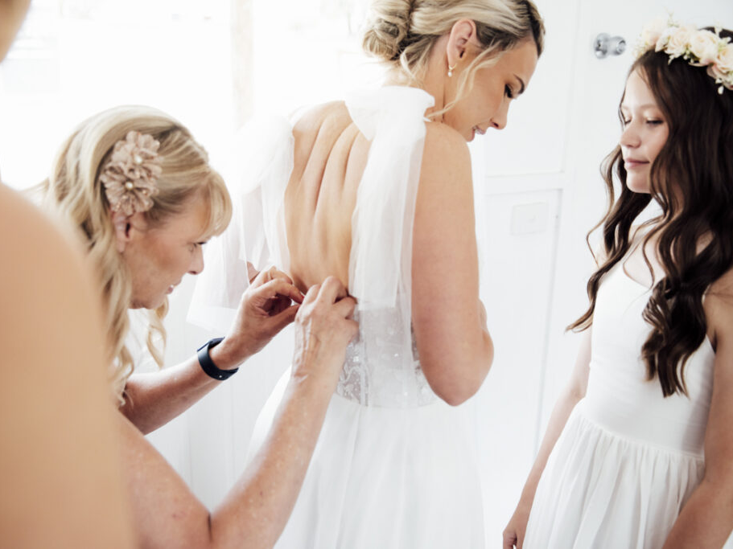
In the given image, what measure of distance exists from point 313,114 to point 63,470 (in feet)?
2.87

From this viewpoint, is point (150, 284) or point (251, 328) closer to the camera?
point (150, 284)

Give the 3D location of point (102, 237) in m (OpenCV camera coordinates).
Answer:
(-0.33, -0.05, 0.72)

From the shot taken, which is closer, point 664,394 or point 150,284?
point 150,284

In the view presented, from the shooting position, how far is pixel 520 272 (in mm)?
2084

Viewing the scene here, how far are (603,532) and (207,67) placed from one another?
1423mm

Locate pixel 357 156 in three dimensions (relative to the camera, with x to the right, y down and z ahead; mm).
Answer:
(-14, -192, 941)

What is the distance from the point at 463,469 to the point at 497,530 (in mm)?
1370

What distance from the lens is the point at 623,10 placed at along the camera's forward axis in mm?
2016

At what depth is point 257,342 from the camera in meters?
1.09

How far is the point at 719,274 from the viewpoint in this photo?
102 cm

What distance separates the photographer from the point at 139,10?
4.54 ft

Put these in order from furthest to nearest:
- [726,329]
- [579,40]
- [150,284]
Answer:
1. [579,40]
2. [726,329]
3. [150,284]

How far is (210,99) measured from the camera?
154 cm

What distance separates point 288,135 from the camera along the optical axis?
107 cm

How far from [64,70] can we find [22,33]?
0.10 metres

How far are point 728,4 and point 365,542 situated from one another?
2540 mm

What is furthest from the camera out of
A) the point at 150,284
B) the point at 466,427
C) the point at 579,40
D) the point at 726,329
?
the point at 579,40

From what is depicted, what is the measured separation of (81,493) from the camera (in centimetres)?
29

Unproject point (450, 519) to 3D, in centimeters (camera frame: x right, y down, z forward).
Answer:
(16, 46, 109)

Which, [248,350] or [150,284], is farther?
[248,350]

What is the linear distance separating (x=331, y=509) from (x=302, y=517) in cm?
8

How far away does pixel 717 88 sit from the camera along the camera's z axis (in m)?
1.08
